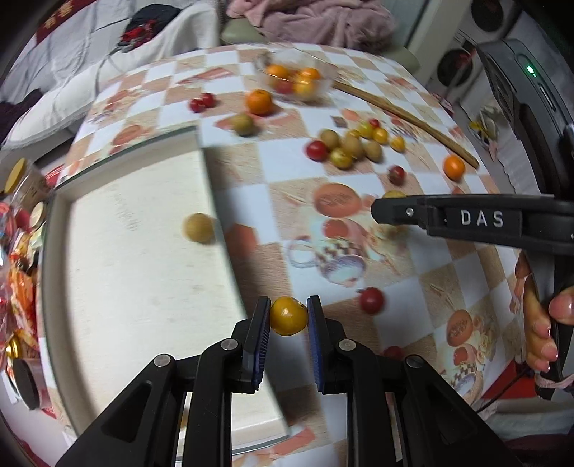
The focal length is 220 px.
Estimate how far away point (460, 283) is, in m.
0.20
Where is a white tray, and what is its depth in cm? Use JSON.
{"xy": [136, 273], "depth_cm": 16.2}
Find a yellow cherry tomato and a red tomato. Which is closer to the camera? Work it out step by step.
Yellow cherry tomato: pixel (287, 315), depth: about 10.9 cm
Red tomato: pixel (371, 300), depth: about 17.8 cm
Depths: 10.9 < 17.8
Answer: yellow cherry tomato
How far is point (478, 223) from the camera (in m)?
0.06
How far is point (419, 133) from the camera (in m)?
0.29
